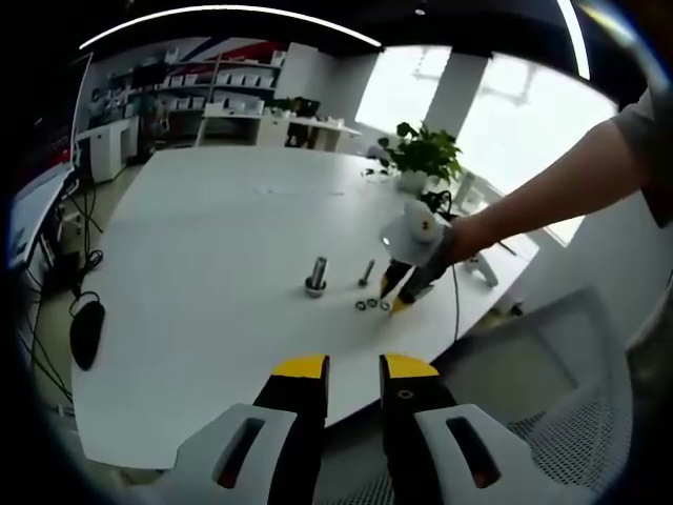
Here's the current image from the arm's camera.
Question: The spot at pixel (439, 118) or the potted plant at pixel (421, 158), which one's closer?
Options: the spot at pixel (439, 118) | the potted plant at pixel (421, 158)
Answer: the potted plant at pixel (421, 158)

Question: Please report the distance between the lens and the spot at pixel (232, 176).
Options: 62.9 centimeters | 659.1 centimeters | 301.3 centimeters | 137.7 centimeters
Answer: 62.9 centimeters

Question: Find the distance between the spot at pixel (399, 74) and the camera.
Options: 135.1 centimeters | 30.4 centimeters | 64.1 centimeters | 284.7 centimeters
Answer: 284.7 centimeters

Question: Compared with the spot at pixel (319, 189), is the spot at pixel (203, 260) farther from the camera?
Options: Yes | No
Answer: No

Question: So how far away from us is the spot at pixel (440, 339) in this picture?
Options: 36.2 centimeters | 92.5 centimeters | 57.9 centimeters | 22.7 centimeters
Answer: 36.2 centimeters

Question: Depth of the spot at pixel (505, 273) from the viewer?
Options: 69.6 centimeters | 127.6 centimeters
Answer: 69.6 centimeters

